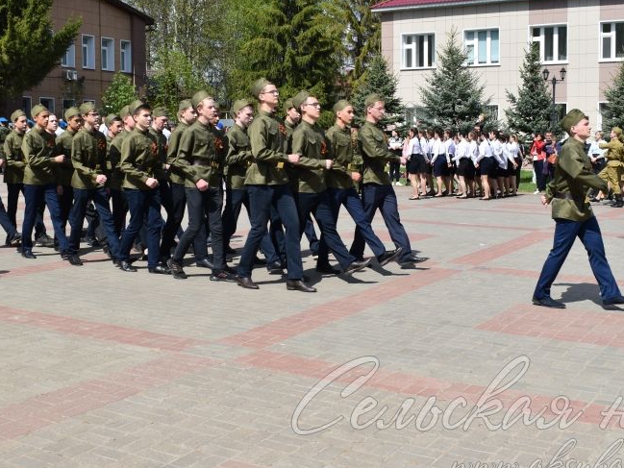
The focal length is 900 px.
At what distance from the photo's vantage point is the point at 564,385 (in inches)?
236

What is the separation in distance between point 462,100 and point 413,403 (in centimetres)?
3051

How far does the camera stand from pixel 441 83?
116 feet

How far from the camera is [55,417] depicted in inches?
209

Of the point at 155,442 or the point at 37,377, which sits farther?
the point at 37,377

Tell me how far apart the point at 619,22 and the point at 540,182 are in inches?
727

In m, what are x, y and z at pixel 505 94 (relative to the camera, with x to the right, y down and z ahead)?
(8.86, -6.40, 41.50)

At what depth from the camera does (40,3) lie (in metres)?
36.5

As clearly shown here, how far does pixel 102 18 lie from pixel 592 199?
30921 millimetres

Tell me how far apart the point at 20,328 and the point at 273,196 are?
3040 mm

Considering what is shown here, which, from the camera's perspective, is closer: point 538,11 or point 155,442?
point 155,442

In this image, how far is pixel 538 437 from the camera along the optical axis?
16.6 feet

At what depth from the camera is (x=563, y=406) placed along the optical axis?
5.56 m

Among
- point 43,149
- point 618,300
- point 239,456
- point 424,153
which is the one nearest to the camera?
point 239,456

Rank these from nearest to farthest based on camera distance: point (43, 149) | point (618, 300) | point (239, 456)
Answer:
point (239, 456), point (618, 300), point (43, 149)

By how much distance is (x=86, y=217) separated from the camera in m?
13.5

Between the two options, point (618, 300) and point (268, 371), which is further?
point (618, 300)

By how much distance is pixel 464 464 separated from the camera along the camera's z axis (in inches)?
184

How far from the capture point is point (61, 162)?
11.5 meters

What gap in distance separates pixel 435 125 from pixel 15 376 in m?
30.1

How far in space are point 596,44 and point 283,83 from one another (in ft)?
51.5

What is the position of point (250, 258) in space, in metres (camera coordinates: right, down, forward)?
(-0.66, 0.27, 9.61)

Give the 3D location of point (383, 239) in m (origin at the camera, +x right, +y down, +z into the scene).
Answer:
(1.06, 0.08, 13.46)
